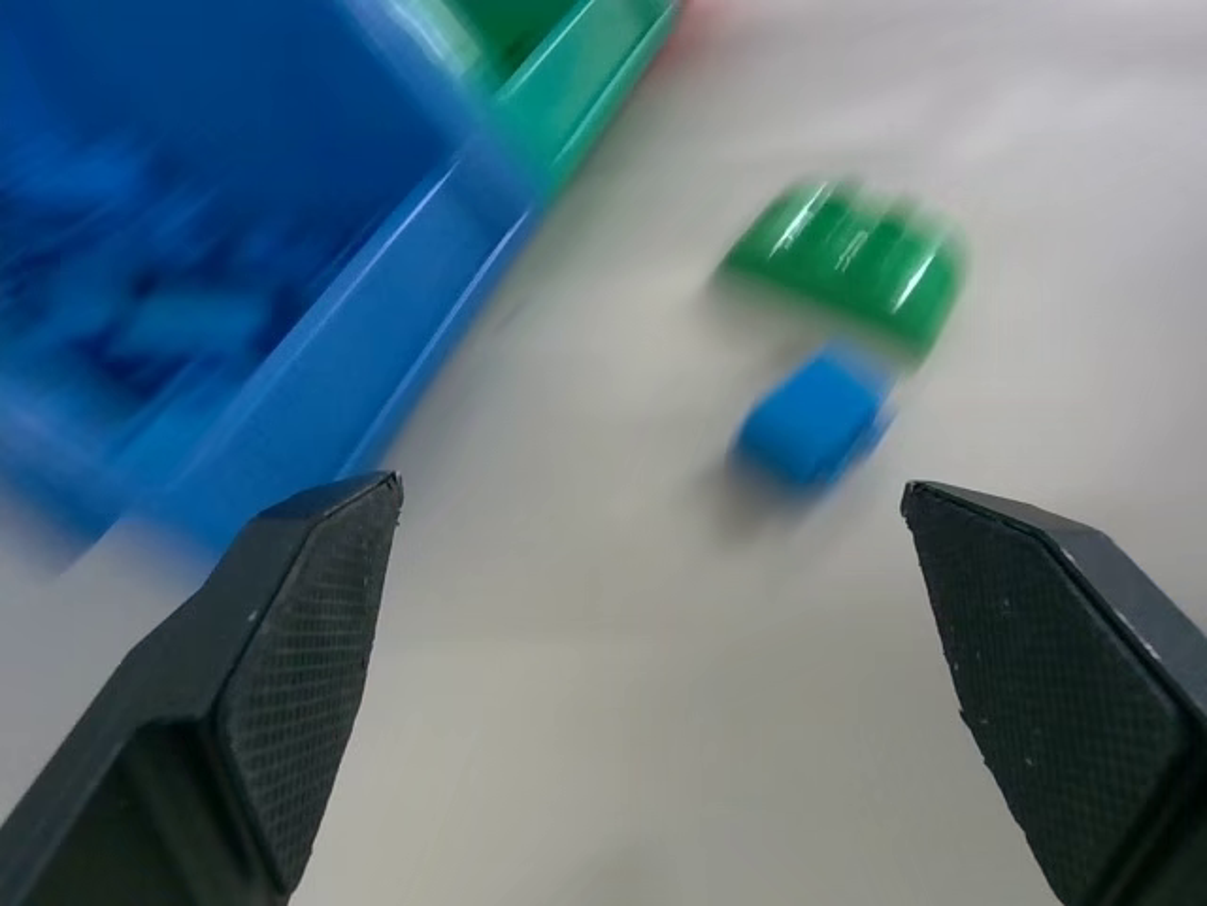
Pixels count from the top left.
Query: Which is nearer in depth, the green block at (877, 265) or the small blue block at (819, 419)?
Result: The small blue block.
Query: Do you know how wide the small blue block at (819, 419) is in inches?
Result: Approximately 0.9 inches.
Query: If you measured the green block at (877, 265) with a tape, what would you get along its longest side in inches?
Result: Approximately 2.3 inches.
